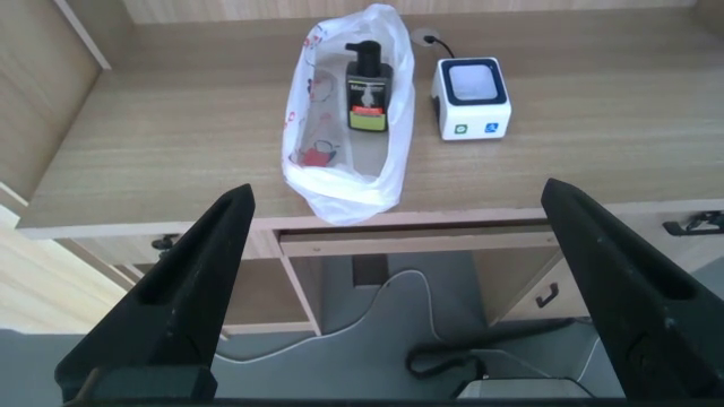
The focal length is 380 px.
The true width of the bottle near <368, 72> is 0.060 meters.
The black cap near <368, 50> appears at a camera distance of 0.470 meters.
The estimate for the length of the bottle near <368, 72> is 0.131 meters.
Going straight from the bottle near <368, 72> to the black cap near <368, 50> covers 0.029 meters.
